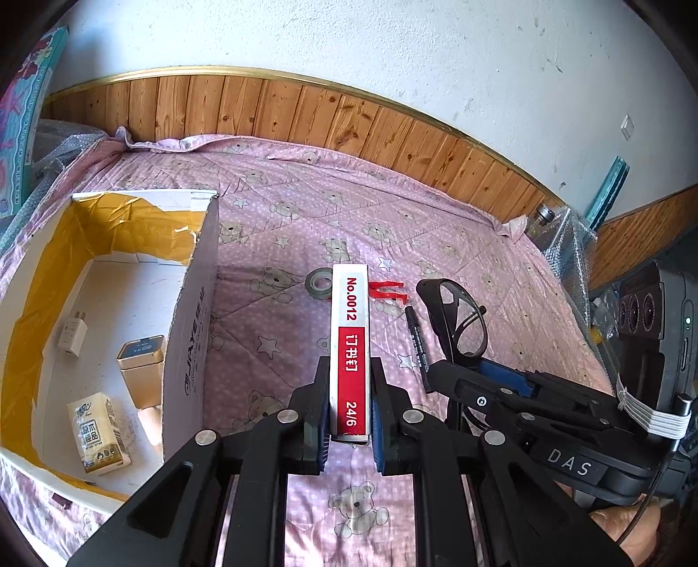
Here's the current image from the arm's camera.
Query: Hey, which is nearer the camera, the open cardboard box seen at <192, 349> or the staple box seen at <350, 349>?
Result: the staple box
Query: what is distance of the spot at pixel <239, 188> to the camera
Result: about 0.464m
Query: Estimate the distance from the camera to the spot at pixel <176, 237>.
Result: about 0.285m
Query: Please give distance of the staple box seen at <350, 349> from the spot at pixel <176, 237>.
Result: about 0.304m
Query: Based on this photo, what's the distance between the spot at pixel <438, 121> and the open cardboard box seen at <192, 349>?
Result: about 0.698m
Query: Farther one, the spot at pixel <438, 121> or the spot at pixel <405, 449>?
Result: the spot at pixel <438, 121>
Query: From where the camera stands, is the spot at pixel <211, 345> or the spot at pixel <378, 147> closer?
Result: the spot at pixel <211, 345>
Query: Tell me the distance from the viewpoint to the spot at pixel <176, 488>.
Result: about 0.047m
